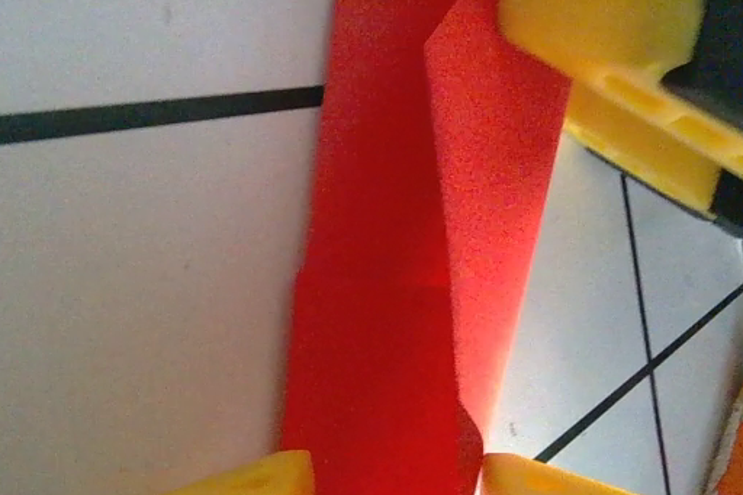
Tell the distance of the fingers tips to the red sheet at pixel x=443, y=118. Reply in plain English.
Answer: It's 66 mm.
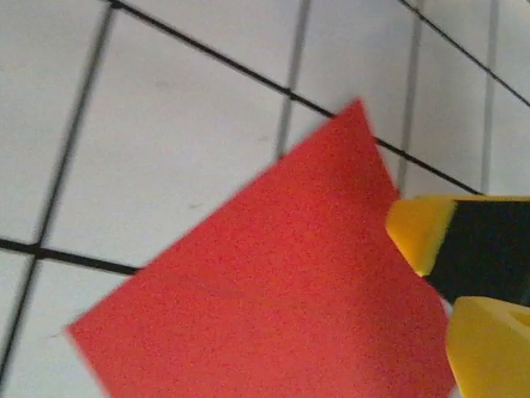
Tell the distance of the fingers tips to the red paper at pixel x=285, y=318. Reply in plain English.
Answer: It's 143 mm.
